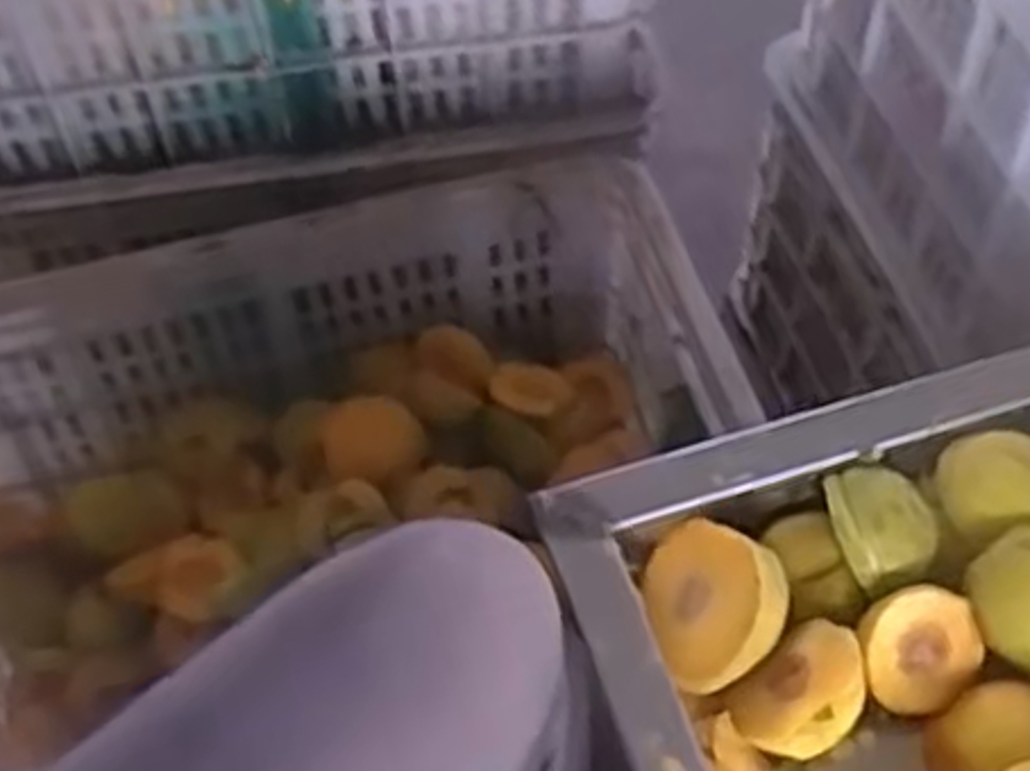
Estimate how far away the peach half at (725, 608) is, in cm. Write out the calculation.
Opposite edges: (703, 518), (703, 698)
Real span ≈ 7.8 cm
Apparent span = 698 - 518 = 180 px
Focal length ≈ 1400 px
Depth = focal length × real span / apparent span = 1400 × 7.8 / 180 = 60.7 cm
